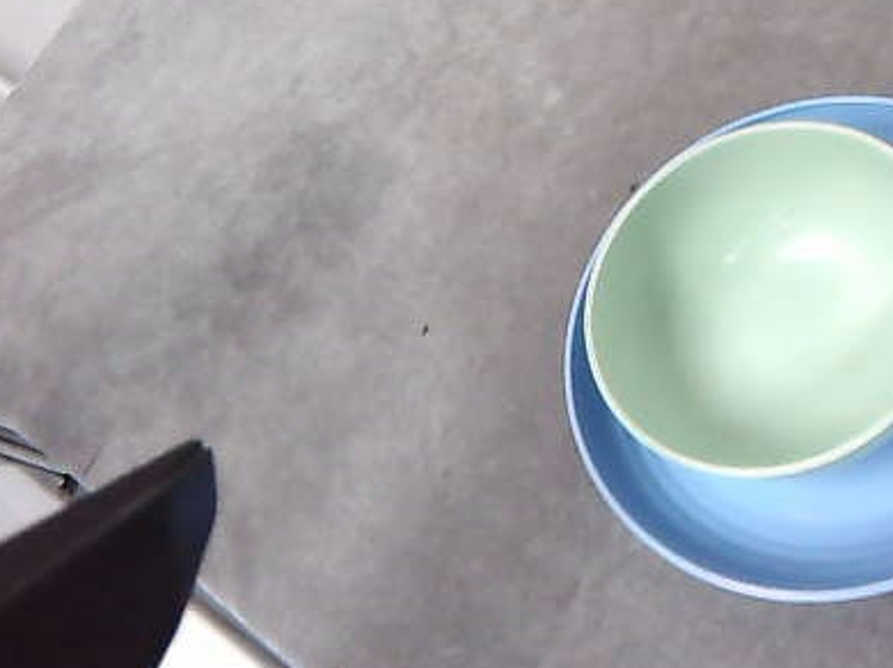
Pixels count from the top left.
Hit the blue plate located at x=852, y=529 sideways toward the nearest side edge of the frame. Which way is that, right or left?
right
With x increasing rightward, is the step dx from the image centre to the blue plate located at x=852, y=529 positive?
yes
